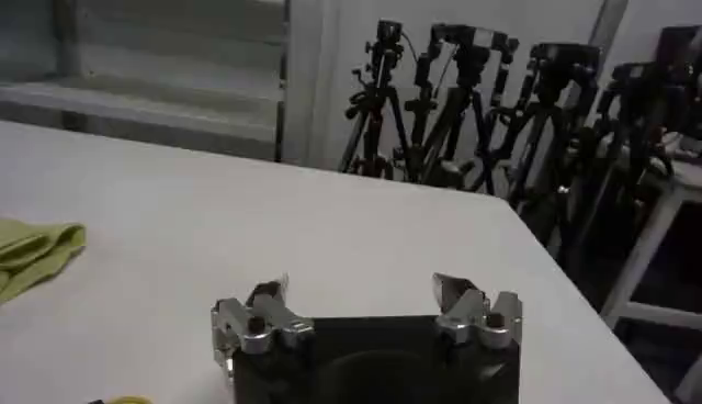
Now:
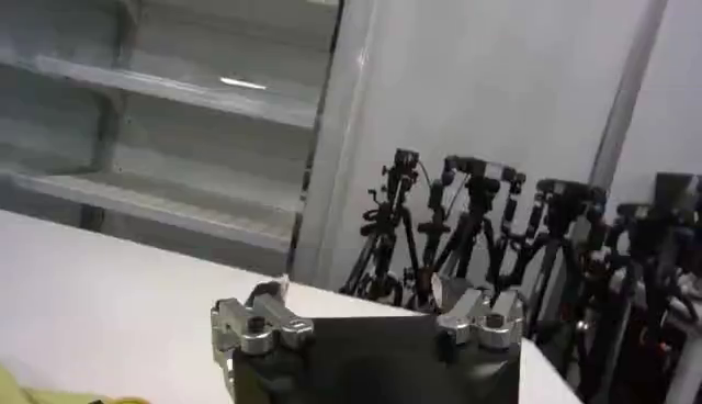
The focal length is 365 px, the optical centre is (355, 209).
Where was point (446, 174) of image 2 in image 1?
[433, 45]
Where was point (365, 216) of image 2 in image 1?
[352, 100]
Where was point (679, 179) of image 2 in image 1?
[684, 33]
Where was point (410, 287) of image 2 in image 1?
[400, 167]
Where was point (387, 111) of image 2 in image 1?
out of view
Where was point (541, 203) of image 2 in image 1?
[533, 71]
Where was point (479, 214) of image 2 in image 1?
[468, 88]
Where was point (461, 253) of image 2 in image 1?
[449, 128]
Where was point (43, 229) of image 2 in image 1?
[22, 135]
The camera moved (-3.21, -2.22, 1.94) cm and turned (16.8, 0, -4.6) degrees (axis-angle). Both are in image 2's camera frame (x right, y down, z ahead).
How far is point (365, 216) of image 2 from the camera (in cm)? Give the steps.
Match in image 1: (352, 100)
Lens distortion: small
With the camera's turn undone = (352, 100) rotated by (-16.8, 0, 4.6) degrees = (356, 210)
Parallax in x = 356 - 365 = -9 px, too small to triangulate
Depth ≈ 130.2 cm
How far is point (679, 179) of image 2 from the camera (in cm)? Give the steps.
Match in image 1: (684, 33)
Lens distortion: small
With the camera's turn undone = (684, 33) rotated by (-16.8, 0, 4.6) degrees = (666, 175)
Parallax in x = 666 - 679 = -13 px
Pixels from centre = 666 - 355 = 311 px
Depth = (focal length × move right - pixels from centre × move ahead) / parallax = (365 × (-3.21) - 311 × 1.94) / (-13) = (-1171.65 - 603.34) / (-13) = -1774.99 / (-13) = 136.5 cm
